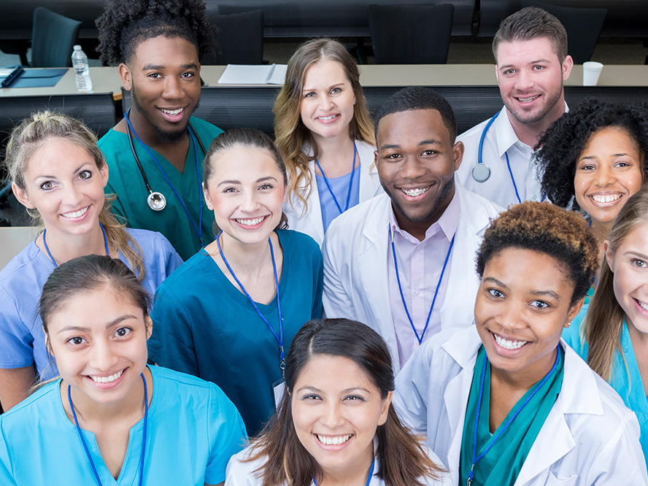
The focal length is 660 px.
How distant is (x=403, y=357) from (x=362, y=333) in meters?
0.67

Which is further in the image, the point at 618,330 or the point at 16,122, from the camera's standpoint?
the point at 16,122

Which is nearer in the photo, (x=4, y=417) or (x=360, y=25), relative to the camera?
(x=4, y=417)

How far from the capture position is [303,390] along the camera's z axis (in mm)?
1582

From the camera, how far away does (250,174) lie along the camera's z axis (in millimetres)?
1955

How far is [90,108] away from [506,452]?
334cm

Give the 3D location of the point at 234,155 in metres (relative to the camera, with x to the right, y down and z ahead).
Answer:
(-0.26, -0.26, 1.97)

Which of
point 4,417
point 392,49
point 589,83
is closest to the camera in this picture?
point 4,417

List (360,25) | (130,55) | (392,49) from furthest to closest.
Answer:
(360,25) → (392,49) → (130,55)

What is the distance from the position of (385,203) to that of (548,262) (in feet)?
2.60

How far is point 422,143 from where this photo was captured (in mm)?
2062

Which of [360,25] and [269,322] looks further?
[360,25]

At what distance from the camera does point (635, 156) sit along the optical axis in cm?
202

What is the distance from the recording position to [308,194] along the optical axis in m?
2.64

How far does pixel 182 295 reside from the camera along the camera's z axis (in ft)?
6.27

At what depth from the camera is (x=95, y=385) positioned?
63.2 inches

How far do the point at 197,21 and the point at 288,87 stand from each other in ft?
1.39

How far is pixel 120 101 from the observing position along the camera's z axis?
424 cm

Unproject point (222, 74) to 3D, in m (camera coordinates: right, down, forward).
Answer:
(-0.67, -1.12, 4.43)

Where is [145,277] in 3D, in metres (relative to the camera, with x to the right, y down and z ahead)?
(-0.58, 0.11, 2.19)

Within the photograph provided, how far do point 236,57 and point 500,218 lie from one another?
3626 millimetres

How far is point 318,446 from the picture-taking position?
1552 millimetres

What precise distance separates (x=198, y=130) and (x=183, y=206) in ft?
1.08
